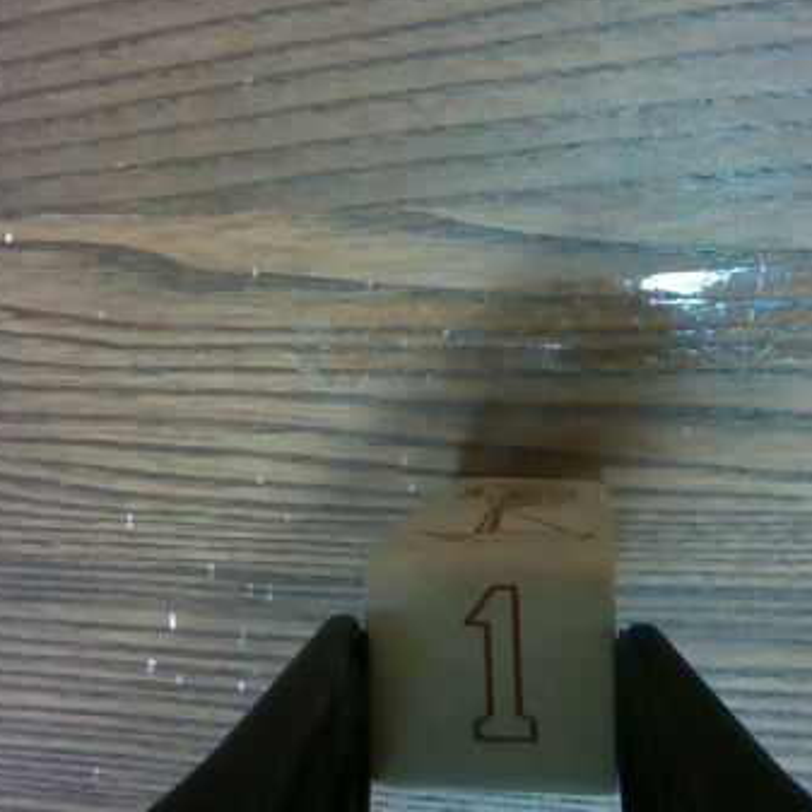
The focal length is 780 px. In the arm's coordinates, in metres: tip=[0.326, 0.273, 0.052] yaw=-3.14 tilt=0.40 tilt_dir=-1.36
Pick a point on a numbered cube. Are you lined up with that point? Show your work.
Numbered cube: at (492, 572)
Going straight down, the gripper lands at: (514, 662)
Gap right in the picture: about -0.001 m
Gap up in the picture: about 0.014 m
Picture right, in the arm's axes = (cos(yaw), sin(yaw)) = (cos(-3.14), sin(-3.14)) = (-1.000, -0.002)
Picture up, in the arm's axes = (-sin(yaw), cos(yaw)) = (0.002, -1.000)
Move = gap right * picture right + gap up * picture up = -0.001 * (-1.000, -0.002) + 0.014 * (0.002, -1.000) = (0.001, -0.014) m
Target = tip + move = (0.326, 0.273) + (0.001, -0.014) = (0.327, 0.259) m
Distance to move = sqrt(0.001^2 + (-0.014)^2) = 0.014 m
Lined up (within 0.02 m)? 0.014 < 0.02, so yes
